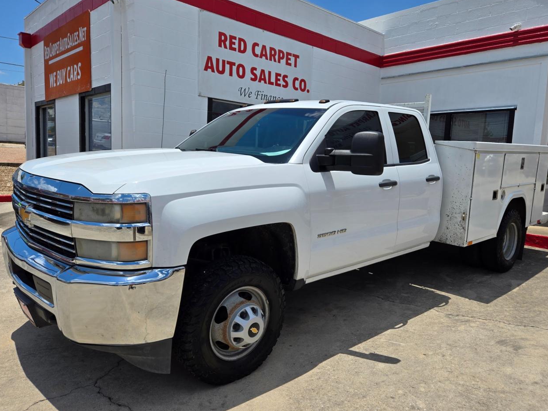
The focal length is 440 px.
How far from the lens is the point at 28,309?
9.45ft

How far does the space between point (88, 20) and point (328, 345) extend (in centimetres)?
864

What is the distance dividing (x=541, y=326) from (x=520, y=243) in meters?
2.25

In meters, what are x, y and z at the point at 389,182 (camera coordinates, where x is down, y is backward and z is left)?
(-0.21, -3.91, -1.04)

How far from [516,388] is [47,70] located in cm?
1195

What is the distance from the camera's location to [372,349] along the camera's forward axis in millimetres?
3518

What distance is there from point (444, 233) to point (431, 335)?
1425 mm

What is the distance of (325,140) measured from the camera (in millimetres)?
3514

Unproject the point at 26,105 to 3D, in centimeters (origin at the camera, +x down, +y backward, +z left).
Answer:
(-288, -1265, 710)

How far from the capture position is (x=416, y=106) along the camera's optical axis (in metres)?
5.56

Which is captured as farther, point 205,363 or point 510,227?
point 510,227

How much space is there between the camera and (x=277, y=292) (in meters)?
3.11

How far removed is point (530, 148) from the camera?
5.66 meters

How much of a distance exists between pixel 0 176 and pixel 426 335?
1317cm

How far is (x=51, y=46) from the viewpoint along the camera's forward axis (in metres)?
10.8

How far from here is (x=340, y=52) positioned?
11.3m

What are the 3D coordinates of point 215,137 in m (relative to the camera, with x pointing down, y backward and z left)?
(-0.64, -4.06, 0.54)

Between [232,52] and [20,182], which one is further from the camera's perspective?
[232,52]

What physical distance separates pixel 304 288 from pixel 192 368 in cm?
240

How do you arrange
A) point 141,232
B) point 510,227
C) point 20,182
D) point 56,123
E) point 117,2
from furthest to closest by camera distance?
point 56,123 → point 117,2 → point 510,227 → point 20,182 → point 141,232

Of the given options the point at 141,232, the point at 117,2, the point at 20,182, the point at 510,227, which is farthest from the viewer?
the point at 117,2

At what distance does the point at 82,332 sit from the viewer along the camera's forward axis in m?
2.44

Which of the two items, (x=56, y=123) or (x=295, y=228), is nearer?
(x=295, y=228)
